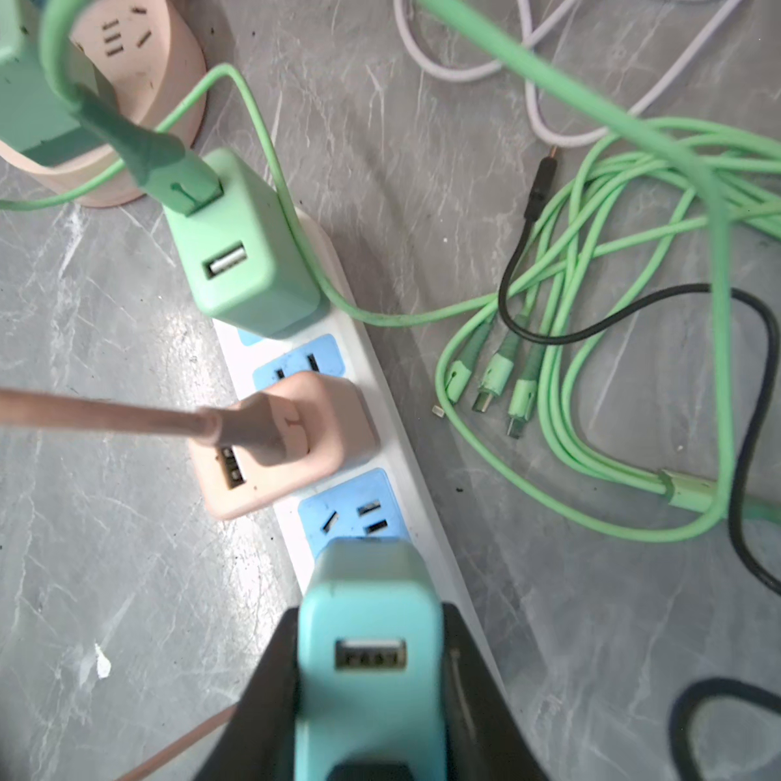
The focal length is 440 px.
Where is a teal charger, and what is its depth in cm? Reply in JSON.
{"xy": [371, 608], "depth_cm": 7.7}
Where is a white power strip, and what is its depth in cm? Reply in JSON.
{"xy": [245, 351], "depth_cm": 16.3}
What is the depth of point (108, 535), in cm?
19.7
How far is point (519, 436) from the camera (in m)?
0.167
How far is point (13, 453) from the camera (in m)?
0.211
